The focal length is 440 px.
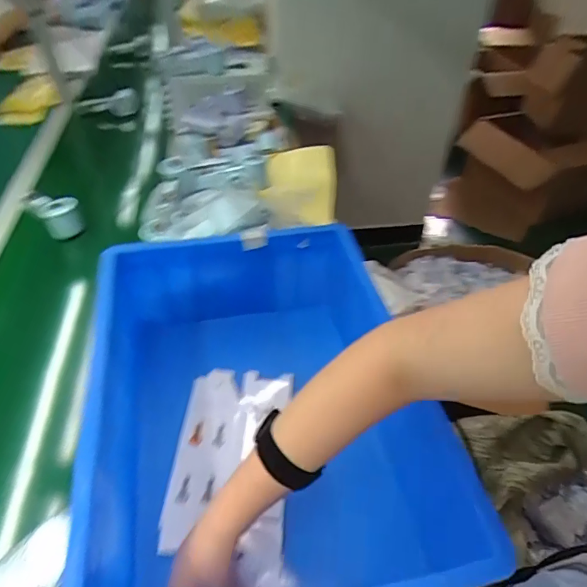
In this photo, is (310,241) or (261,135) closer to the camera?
(310,241)

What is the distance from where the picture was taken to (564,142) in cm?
193.7

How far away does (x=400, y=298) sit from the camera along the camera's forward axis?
35.85 inches

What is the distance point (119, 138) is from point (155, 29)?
65.5cm

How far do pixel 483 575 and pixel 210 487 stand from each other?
1.004 ft

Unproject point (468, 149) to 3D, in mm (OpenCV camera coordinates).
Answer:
(910, -750, 2286)

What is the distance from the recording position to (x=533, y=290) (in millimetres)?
226

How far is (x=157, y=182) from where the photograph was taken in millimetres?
831

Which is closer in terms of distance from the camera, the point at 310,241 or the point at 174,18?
the point at 310,241

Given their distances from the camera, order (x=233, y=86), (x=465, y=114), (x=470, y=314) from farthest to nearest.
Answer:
1. (x=465, y=114)
2. (x=233, y=86)
3. (x=470, y=314)

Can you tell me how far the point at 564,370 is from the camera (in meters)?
0.219

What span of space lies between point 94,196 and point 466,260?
1.277 meters

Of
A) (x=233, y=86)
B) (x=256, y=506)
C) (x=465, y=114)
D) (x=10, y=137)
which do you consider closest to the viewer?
(x=256, y=506)

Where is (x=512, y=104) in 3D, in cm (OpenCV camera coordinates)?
(114.9, -99.4, 230.4)

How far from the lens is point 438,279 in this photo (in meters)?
1.341

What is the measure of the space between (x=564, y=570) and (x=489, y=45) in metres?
2.258

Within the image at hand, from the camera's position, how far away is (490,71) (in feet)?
6.926

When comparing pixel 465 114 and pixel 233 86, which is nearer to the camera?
pixel 233 86

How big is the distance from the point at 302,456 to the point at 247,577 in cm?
16.3

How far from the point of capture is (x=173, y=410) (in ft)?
2.221

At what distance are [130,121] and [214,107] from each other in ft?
1.454

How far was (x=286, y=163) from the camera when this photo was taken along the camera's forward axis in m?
0.977

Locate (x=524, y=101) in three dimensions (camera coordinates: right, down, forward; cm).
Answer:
(121.6, -101.1, 230.6)
